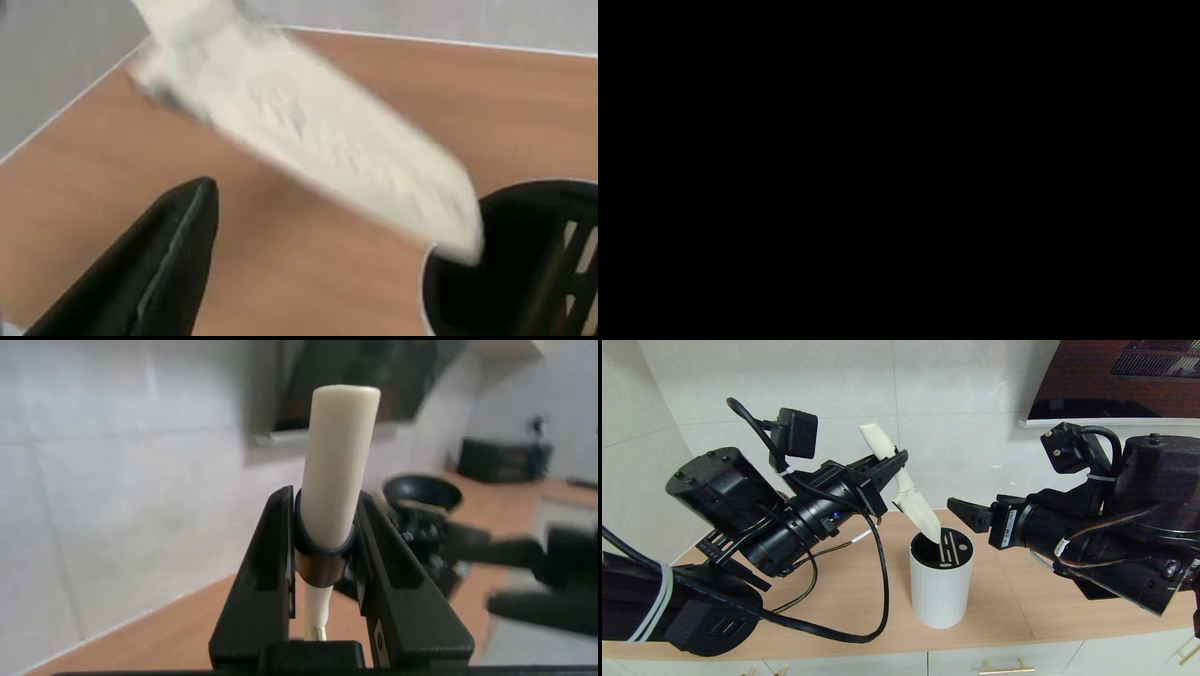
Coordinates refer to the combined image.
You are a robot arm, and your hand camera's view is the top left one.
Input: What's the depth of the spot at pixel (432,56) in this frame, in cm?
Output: The camera is 89 cm from the spot at pixel (432,56).
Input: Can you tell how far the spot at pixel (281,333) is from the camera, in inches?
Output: Around 24 in.
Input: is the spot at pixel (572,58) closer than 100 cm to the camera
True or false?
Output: true
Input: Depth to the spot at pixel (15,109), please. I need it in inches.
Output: 40 in.
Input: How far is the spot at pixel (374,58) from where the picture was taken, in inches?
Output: I'd estimate 37 in.
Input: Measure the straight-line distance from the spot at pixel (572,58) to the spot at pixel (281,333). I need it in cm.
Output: Close to 51 cm.
